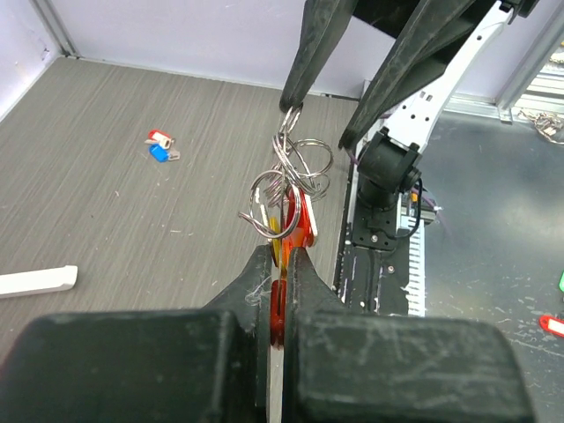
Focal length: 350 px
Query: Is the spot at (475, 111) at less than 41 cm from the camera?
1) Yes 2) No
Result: 2) No
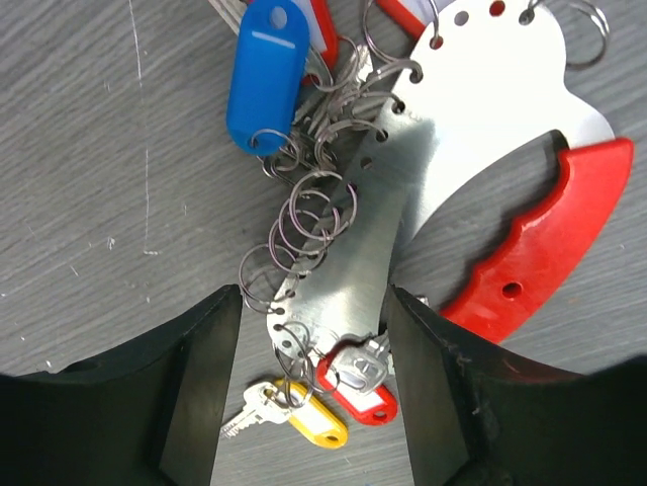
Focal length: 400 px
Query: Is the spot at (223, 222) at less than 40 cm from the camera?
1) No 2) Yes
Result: 2) Yes
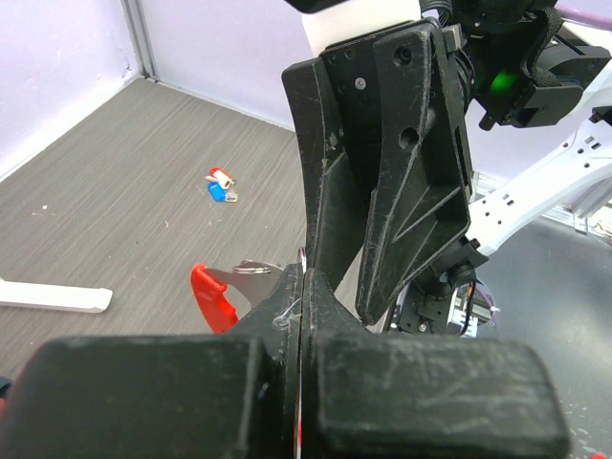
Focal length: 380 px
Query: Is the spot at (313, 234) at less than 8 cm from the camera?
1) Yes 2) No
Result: 2) No
